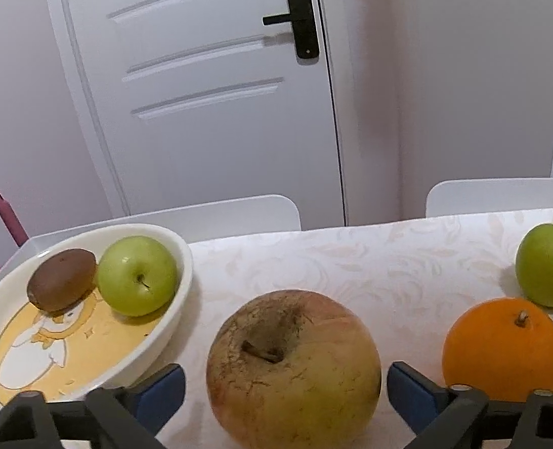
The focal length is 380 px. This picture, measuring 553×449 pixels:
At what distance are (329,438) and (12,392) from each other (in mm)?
214

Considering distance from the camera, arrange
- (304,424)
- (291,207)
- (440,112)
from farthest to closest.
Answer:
(440,112), (291,207), (304,424)

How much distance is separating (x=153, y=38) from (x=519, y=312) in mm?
1175

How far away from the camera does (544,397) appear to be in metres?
0.073

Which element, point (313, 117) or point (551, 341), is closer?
point (551, 341)

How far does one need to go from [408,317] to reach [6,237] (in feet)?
3.075

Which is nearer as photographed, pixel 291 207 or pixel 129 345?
pixel 129 345

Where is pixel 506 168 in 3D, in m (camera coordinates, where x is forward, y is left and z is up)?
(0.455, -0.318, 0.090)

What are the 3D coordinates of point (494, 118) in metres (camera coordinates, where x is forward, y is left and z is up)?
(0.467, -0.310, 0.166)

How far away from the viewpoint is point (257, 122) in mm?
1137

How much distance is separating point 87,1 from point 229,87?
57.7cm

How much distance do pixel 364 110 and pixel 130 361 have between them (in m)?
1.070

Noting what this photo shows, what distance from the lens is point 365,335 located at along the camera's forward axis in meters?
0.131

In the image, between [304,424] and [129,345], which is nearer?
[304,424]

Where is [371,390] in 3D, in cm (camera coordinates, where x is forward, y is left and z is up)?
(12.0, -3.3, -5.7)

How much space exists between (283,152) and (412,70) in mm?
486

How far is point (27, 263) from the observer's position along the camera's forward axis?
28.5 cm

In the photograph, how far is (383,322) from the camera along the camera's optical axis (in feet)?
0.690

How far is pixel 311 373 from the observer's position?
0.115 m

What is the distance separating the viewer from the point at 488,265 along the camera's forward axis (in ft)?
0.784

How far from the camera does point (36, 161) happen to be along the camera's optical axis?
911 millimetres

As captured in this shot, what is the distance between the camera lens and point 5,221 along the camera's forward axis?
0.422 metres

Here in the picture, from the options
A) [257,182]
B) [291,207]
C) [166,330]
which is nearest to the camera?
[166,330]
